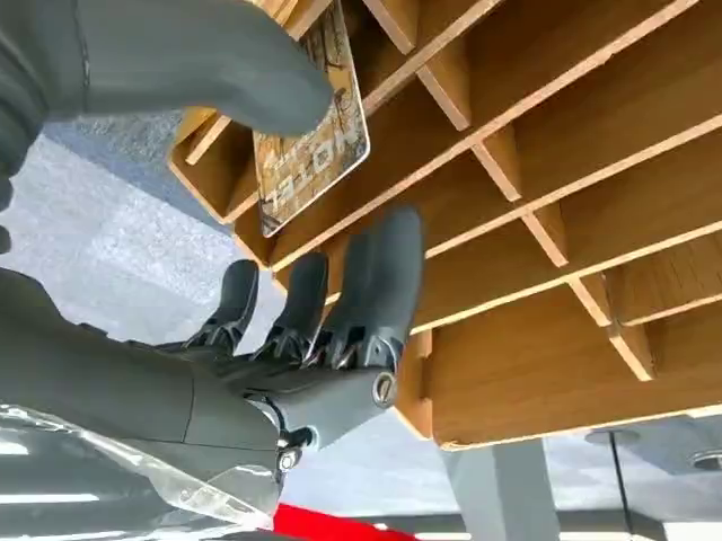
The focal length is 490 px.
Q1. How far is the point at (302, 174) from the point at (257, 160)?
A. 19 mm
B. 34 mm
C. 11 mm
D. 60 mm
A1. B.

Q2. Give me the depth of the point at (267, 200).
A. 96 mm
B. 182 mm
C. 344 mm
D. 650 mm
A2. B.

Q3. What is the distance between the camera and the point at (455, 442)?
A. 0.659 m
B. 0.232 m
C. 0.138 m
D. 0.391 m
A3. B.

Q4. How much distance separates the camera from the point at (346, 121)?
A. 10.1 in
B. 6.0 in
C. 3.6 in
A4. B.

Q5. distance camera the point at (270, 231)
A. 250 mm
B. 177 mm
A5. B.

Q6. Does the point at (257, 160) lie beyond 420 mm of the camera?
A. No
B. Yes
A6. A.

